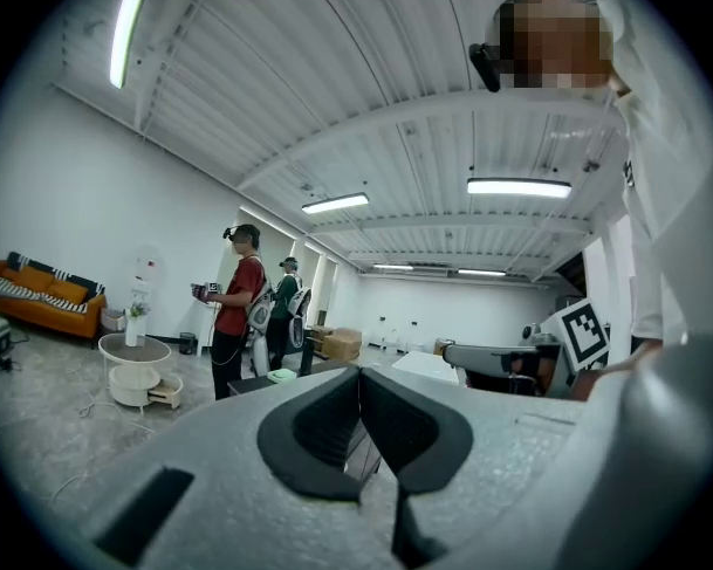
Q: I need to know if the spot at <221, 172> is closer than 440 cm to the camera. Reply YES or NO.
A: YES
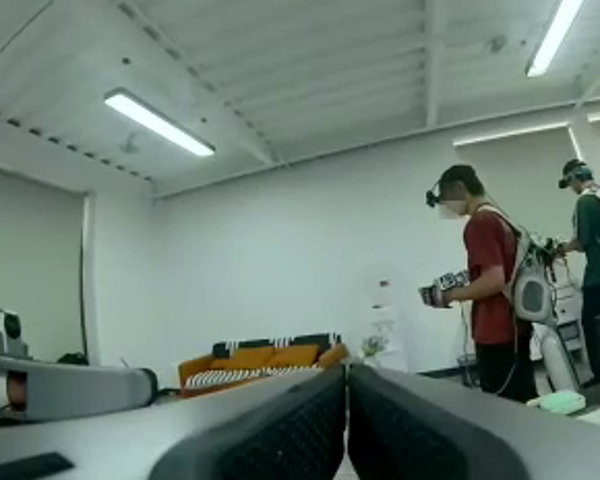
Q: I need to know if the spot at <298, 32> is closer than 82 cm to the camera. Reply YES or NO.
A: NO
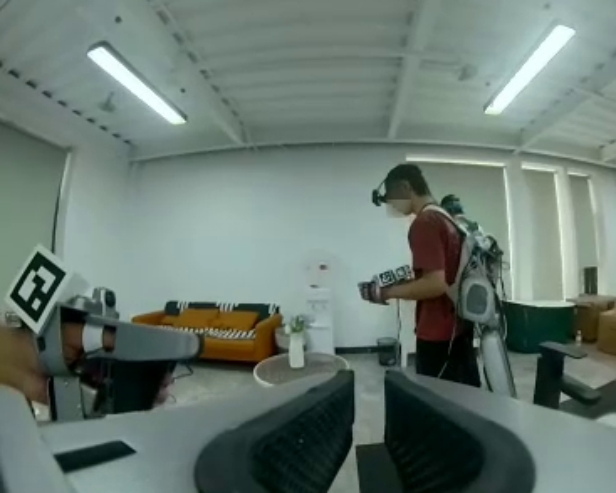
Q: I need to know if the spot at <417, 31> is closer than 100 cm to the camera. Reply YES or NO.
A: NO
